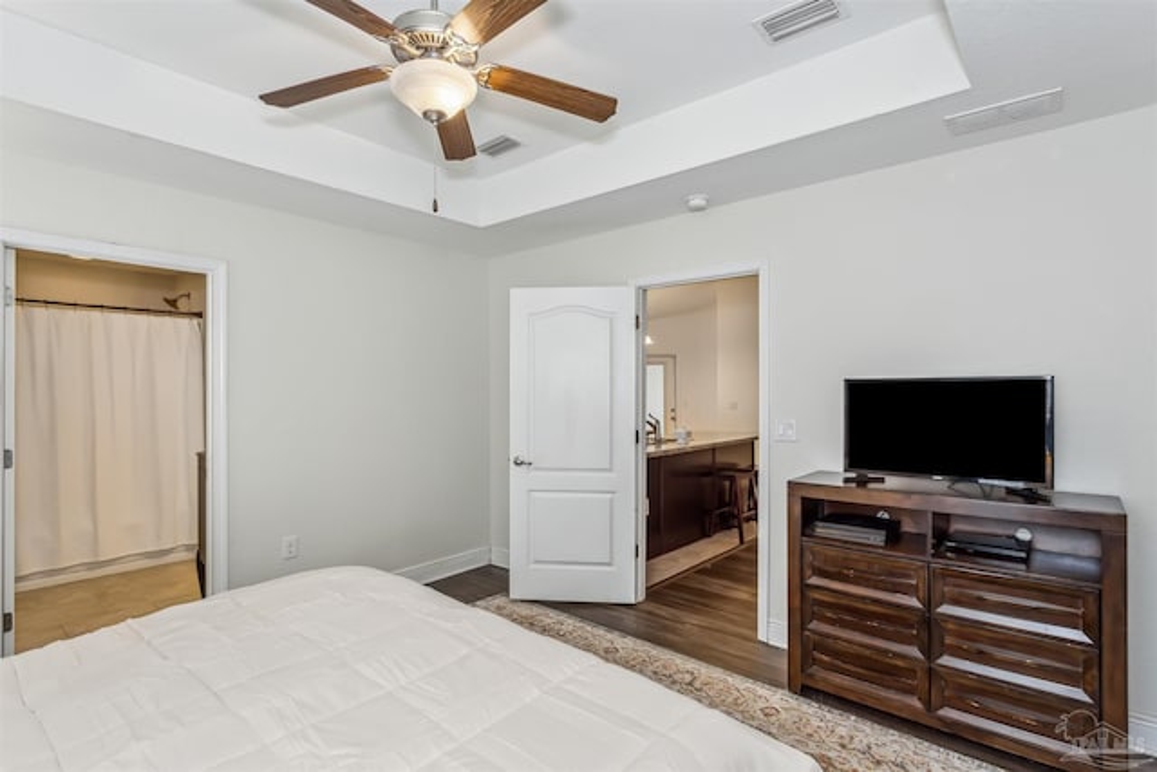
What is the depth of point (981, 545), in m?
2.318
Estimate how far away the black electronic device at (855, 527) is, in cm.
258.0
